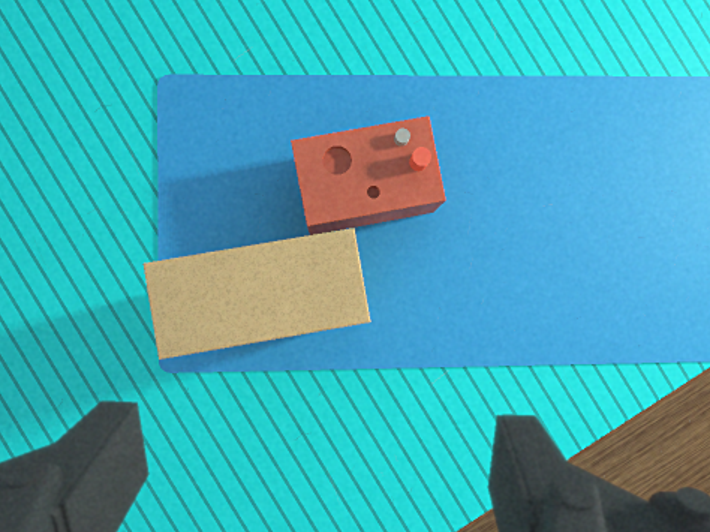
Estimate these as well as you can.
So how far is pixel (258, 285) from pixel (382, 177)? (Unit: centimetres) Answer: around 15 cm
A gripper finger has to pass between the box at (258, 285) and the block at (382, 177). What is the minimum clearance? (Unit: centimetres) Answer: around 2 cm
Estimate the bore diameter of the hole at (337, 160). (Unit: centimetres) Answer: around 2 cm
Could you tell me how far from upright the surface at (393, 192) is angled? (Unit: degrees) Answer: around 90 deg
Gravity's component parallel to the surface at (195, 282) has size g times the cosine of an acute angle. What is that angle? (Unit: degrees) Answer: around 90 deg
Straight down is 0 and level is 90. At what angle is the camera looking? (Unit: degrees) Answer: around 5 deg
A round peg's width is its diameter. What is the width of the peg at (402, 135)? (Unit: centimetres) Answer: around 1 cm
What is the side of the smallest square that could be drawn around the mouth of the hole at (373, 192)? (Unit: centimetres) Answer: around 1 cm
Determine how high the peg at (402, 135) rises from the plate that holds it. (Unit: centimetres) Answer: around 1 cm
